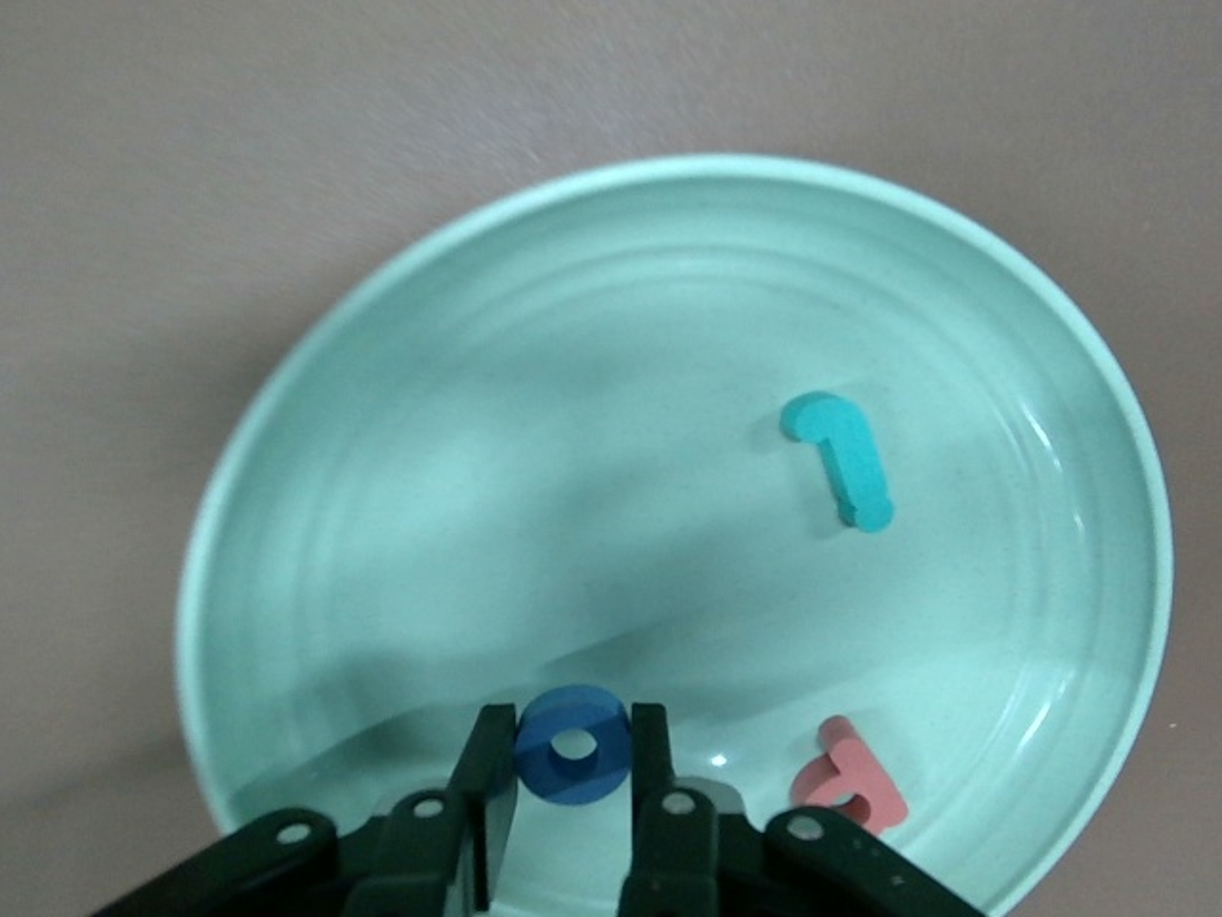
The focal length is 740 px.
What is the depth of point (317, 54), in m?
0.132
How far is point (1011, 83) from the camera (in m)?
0.148
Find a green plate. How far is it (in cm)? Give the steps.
Position in the image: (380, 478)
Opposite edges: (220, 464), (1173, 569)
Span in the image = sqrt((1173 - 220)**2 + (569 - 464)**2) = 959 px
True span ~ 18.3 cm
Distance from the camera = focal length * true span / span in the image = 740 * 18.3 / 959 = 14.1 cm
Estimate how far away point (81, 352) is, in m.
0.140
